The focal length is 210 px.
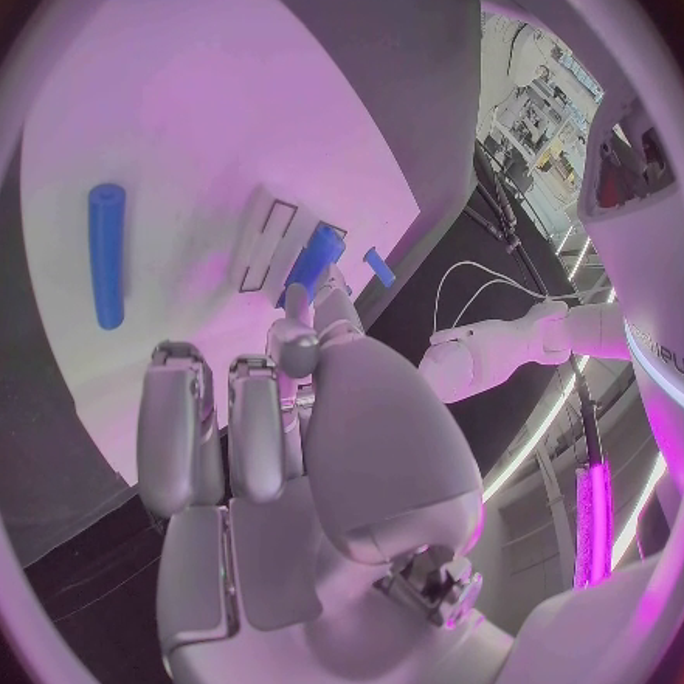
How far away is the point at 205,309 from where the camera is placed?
12.1cm

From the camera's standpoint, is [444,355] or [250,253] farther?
[444,355]

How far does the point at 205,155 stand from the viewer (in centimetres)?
6.2

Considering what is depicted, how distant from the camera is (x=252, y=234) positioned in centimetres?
10.9

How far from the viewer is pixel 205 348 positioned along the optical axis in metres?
0.146

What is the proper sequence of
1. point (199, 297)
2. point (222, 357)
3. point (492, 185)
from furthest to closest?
point (492, 185) → point (222, 357) → point (199, 297)

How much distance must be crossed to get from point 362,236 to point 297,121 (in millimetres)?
140

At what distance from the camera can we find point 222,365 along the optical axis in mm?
180

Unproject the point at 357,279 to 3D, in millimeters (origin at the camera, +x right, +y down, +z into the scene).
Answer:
(22, -72, 295)

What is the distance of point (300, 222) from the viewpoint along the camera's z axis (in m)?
0.133

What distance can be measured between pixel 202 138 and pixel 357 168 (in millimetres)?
110

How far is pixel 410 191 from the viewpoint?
0.222 metres

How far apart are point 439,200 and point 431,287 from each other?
0.444 meters

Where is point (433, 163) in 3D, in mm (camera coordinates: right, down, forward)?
(115, -179, 212)

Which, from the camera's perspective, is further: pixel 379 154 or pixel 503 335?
pixel 503 335

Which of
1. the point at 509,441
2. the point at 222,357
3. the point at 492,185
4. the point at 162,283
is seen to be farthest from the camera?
the point at 509,441

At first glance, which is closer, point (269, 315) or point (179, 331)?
point (179, 331)

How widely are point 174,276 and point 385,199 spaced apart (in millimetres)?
193

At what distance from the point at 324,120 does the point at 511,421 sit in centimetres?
132.1

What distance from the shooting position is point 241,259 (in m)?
0.116

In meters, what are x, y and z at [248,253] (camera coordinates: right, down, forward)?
(-0.057, -0.044, 0.116)

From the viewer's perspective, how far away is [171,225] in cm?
6.9

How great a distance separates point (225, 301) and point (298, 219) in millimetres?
68
